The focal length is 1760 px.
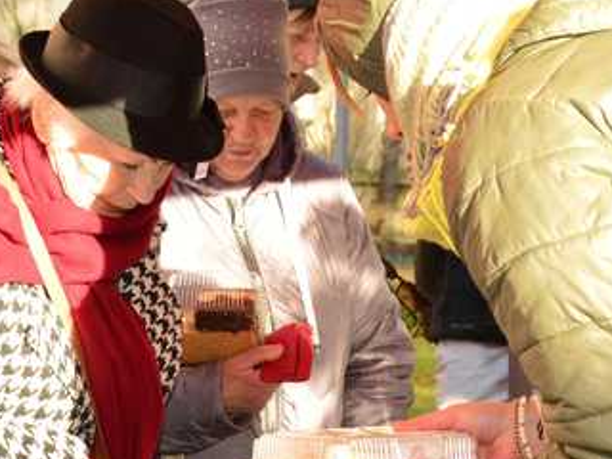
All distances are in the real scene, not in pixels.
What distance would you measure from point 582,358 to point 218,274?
169 centimetres

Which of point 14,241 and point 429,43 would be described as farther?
point 14,241

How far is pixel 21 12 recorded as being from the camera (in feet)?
32.7

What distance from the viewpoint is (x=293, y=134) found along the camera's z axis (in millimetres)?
3548

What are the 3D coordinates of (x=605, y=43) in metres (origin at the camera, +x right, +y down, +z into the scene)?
(0.31, -0.19, 1.82)

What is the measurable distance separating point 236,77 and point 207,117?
0.95m

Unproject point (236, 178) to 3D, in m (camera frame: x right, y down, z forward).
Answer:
(-0.14, -0.10, 3.45)

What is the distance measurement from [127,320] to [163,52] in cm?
37

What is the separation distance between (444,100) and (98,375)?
0.69m

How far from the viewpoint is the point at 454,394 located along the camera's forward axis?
422cm

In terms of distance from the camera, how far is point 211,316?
282 centimetres

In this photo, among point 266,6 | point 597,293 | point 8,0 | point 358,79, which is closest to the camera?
point 597,293

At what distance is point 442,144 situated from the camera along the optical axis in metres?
1.89

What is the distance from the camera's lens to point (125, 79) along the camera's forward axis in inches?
90.9

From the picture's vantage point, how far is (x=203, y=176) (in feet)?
11.3

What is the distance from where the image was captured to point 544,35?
183cm

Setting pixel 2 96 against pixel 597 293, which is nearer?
pixel 597 293

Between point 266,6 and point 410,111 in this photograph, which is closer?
point 410,111

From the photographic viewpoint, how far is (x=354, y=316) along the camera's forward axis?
3.54 metres

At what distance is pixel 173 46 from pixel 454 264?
6.04 ft

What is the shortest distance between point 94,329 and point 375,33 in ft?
1.83

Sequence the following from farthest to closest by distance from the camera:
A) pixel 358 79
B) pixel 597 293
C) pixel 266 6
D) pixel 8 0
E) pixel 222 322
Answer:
pixel 8 0, pixel 266 6, pixel 222 322, pixel 358 79, pixel 597 293

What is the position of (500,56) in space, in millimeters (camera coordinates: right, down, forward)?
(205, -183, 1859)
